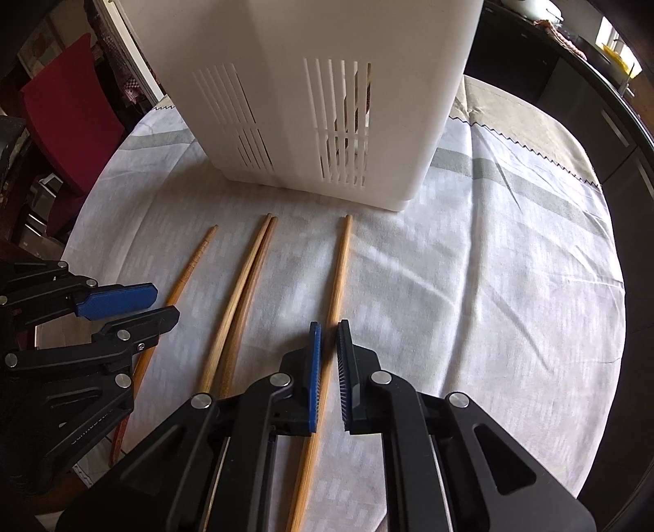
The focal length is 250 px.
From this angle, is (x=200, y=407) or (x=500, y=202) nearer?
(x=200, y=407)

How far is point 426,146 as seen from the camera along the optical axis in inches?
3.56

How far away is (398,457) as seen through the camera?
0.048m

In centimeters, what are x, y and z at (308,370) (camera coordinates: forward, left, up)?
(8.7, 0.6, -3.7)

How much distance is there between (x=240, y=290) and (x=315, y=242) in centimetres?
5.1

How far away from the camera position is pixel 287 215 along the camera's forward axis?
6.11 inches

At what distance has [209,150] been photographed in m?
0.134

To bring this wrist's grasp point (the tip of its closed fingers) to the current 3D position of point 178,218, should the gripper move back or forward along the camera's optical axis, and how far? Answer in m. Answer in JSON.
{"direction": "forward", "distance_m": 0.035}

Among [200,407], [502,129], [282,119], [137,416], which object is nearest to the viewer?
[200,407]

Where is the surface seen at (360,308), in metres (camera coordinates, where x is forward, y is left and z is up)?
(0.133, -0.019, -0.020)

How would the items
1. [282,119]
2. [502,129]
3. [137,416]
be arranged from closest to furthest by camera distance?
[282,119], [137,416], [502,129]

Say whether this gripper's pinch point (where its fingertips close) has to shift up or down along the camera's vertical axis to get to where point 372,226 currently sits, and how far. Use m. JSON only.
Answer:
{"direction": "up", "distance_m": 0.063}

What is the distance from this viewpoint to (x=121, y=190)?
186 mm

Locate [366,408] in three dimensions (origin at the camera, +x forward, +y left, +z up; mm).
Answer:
(72, -13, -44)

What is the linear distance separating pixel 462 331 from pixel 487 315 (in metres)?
0.020

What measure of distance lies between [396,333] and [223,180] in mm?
158

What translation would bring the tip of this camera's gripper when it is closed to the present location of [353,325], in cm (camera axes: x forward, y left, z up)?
(0.1, -1.4, 0.8)

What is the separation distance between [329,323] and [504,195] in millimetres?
157

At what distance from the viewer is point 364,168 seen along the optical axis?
11.8cm

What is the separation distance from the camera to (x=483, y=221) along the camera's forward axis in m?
0.142

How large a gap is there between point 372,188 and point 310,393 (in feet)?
0.346

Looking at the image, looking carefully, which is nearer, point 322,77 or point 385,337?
point 322,77

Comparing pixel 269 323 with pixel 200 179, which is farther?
pixel 200 179

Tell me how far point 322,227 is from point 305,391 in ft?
0.321

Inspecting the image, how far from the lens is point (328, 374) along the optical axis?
0.400 feet

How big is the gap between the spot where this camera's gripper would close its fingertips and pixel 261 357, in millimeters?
37

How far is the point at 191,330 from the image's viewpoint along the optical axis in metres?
0.136
